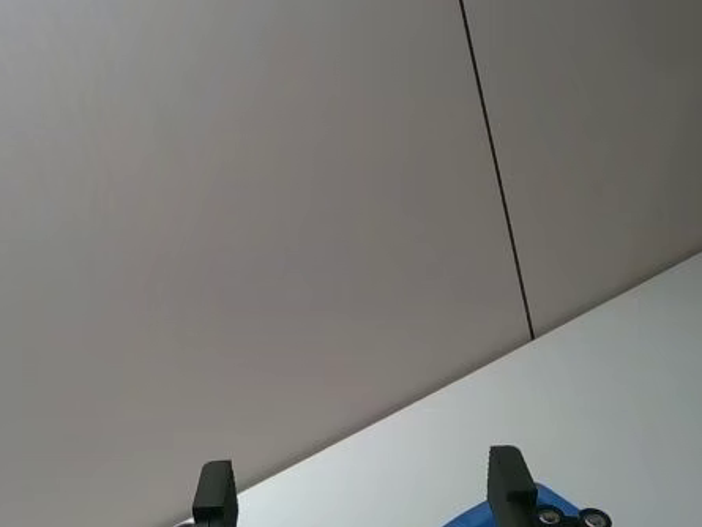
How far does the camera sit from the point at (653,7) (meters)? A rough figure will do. Around 0.69 meters.
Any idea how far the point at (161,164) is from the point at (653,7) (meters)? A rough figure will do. They're about 0.56 meters apart.
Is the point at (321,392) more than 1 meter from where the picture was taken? no
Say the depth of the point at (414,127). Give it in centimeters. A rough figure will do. About 59 centimeters.
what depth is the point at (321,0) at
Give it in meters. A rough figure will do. About 0.53 meters.
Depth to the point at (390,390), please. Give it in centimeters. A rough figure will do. 63 centimeters, roughly.
